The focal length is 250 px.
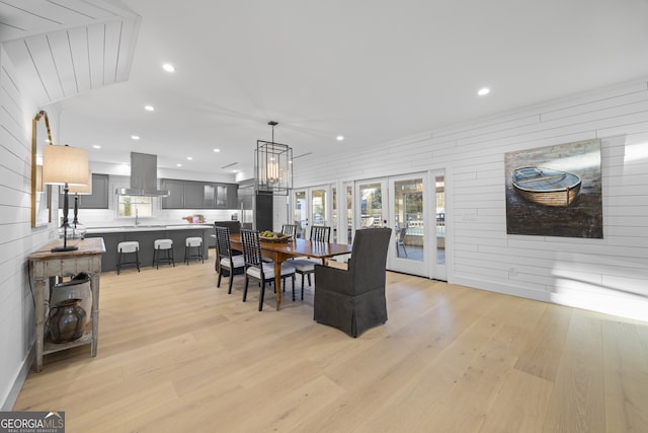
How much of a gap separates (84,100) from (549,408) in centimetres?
546

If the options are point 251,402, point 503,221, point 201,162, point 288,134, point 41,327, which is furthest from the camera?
point 201,162

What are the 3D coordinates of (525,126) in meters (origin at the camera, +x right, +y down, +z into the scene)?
(2.83, -1.26, 3.54)

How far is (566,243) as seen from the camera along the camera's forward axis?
3.26 meters

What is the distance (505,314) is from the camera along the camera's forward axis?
9.79 ft

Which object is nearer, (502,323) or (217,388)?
(217,388)

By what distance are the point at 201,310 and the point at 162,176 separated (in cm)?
647

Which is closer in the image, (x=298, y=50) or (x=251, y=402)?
(x=251, y=402)

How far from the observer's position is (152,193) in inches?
242

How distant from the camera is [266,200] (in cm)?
829

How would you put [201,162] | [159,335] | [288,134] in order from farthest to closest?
[201,162] > [288,134] > [159,335]

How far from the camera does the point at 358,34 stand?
2.10m

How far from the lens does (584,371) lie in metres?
1.92

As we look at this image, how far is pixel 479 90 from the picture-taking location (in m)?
3.07

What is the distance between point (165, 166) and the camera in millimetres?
7738

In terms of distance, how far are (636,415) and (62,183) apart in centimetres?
425

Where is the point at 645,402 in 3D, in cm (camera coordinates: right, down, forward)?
(205, 118, 161)

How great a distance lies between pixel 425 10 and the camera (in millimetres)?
1847

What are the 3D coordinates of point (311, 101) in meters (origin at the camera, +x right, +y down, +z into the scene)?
(-0.17, -1.52, 3.35)

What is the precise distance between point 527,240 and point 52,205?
6.10 meters

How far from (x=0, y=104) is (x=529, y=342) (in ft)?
14.1

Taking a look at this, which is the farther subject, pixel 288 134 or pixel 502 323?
pixel 288 134

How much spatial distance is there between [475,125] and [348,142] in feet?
7.42
